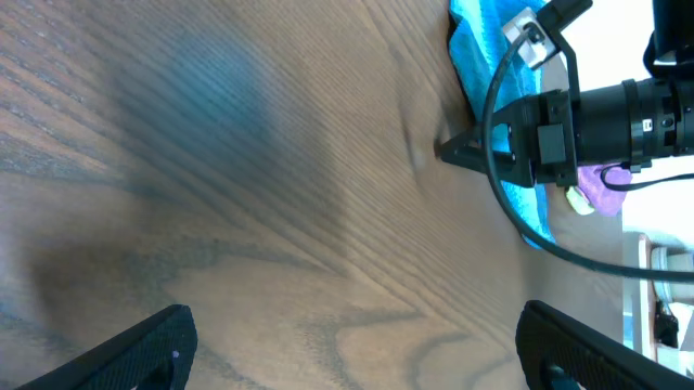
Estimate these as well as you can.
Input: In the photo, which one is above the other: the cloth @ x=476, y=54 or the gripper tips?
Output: The cloth @ x=476, y=54
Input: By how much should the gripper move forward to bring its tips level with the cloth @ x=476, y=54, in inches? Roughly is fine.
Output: 12 inches
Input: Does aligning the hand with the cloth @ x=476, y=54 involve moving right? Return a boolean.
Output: True
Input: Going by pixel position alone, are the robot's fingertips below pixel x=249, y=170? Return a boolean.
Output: True
